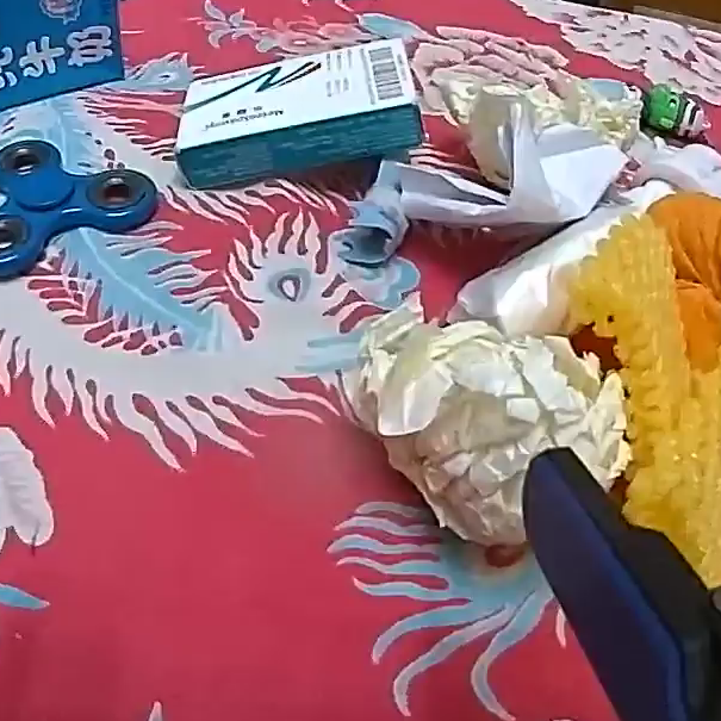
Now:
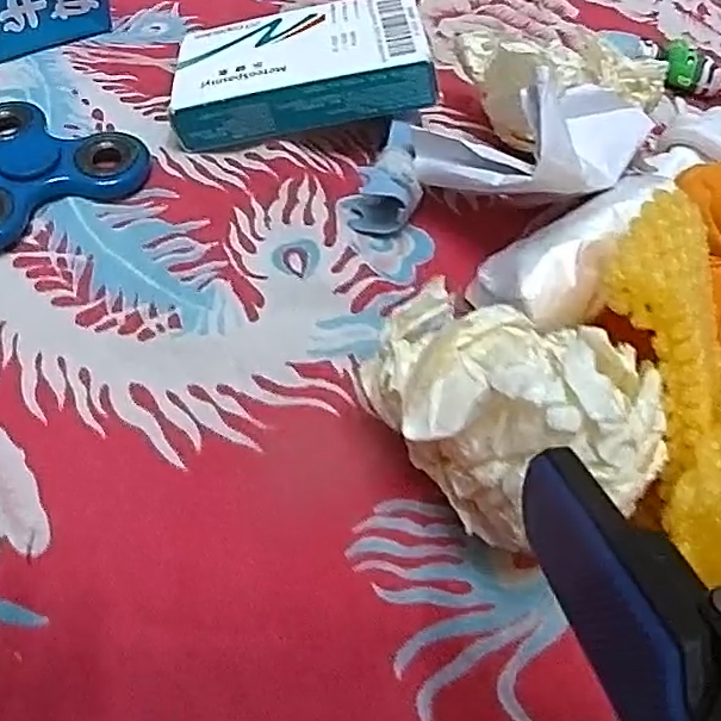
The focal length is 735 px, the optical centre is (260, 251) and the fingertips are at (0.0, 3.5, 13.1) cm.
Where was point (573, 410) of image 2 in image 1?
[530, 401]
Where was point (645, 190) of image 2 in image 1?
[615, 217]
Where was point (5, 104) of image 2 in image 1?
[23, 142]
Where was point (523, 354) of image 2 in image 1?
[488, 356]
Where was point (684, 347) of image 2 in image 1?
[643, 353]
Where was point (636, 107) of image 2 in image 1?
[612, 145]
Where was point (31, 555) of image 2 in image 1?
[35, 545]
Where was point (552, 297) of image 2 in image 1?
[525, 316]
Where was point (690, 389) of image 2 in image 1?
[650, 392]
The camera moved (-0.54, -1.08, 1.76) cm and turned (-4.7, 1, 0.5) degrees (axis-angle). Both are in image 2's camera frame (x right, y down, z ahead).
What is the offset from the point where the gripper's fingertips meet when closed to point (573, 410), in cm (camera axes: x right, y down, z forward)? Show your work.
Same point in image 1: (530, 401)
Lens distortion: noticeable, but triangulation still works here
Corrected for the turn = (530, 401) rotated by (4.7, -1, -0.5) degrees = (513, 336)
Shift in y = 336 − 410 = -74 px
Pixels from centre = 336 − 251 = 85 px
Depth = (focal length × move down − pixels from centre × move ahead) ÷ shift = (735 × (-1.08) − 85 × 1.76) ÷ (-74) = (-793.8 − 149.6) ÷ (-74) = -943.4 ÷ (-74) = 12.7 cm
Right of the camera ≈ 5.9 cm
Down from the camera ≈ 3.0 cm
Offset = (right, down, depth) − fingertips = (5.9, 3.0, 12.7) − (0.0, 3.5, 13.1) = (5.9, -0.5, -0.4) cm
Between the fingers? no
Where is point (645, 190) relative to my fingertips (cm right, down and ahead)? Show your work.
Same point in image 1: (615, 217)
Lens distortion: too large to triangulate
Depth by eye ≈ 19.9 cm
Right of the camera ≈ 11.6 cm
Down from the camera ≈ -1.8 cm
Offset = (right, down, depth) − fingertips = (11.6, -1.8, 19.9) − (0.0, 3.5, 13.1) = (11.6, -5.3, 6.8) cm
Between the fingers? no
